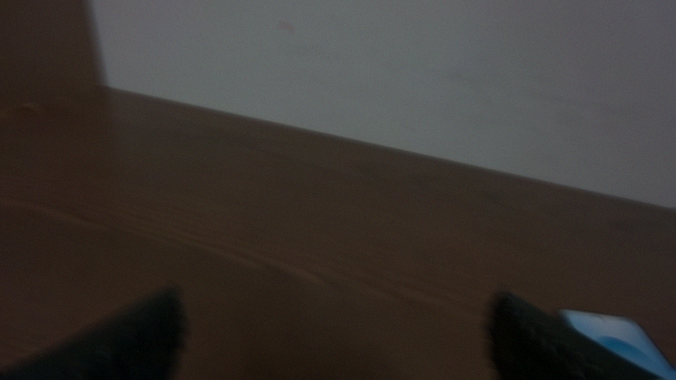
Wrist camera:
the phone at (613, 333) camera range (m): 0.315
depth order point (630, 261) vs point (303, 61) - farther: point (303, 61)
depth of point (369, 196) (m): 0.469
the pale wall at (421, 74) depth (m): 0.551
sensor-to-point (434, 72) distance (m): 0.546
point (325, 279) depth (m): 0.330
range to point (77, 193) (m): 0.381
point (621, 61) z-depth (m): 0.496
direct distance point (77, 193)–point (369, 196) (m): 0.345
